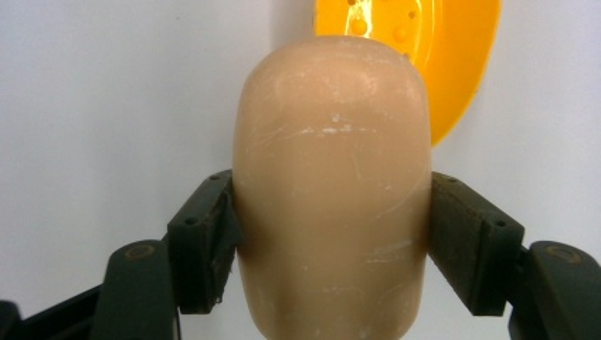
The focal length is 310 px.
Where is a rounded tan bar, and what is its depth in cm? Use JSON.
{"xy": [332, 140], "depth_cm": 7.8}
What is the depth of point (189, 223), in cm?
7.1
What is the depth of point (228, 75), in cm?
17.8
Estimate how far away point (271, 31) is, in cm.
17.7
